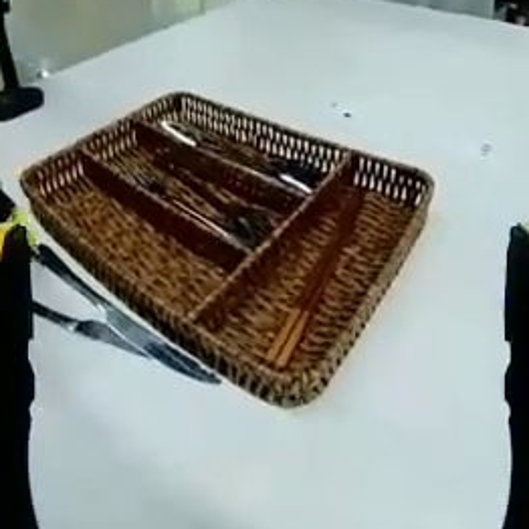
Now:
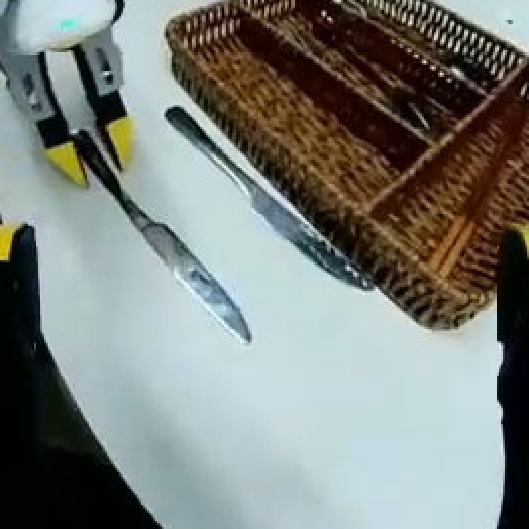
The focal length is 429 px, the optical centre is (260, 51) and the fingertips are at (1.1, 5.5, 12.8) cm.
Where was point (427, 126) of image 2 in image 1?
[253, 234]
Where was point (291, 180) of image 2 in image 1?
[135, 301]
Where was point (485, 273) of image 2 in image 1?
[325, 353]
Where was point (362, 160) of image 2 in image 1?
[200, 273]
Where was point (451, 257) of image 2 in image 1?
[288, 345]
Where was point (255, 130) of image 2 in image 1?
[98, 264]
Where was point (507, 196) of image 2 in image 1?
[345, 281]
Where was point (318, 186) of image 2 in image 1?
[151, 305]
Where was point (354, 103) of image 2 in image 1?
[183, 228]
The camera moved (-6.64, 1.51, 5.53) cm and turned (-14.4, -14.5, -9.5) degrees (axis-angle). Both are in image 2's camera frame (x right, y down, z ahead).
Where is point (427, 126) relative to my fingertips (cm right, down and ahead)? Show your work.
In image 1: (253, 234)
Lens distortion: too large to triangulate
Depth ≈ 34.6 cm
Right of the camera ≈ 14.3 cm
Down from the camera ≈ 6.5 cm
Offset = (right, down, depth) - fingertips = (14.3, 6.5, 34.6) - (1.1, 5.5, 12.8) = (13.2, 1.0, 21.8) cm
Is that point where the fingertips would close? no
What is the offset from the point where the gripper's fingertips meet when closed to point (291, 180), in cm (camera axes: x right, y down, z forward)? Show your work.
In image 1: (135, 301)
Lens distortion: too large to triangulate
Depth ≈ 28.8 cm
Right of the camera ≈ 2.2 cm
Down from the camera ≈ 9.0 cm
Offset = (right, down, depth) - fingertips = (2.2, 9.0, 28.8) - (1.1, 5.5, 12.8) = (1.1, 3.5, 16.0) cm
Is that point where the fingertips would close? no
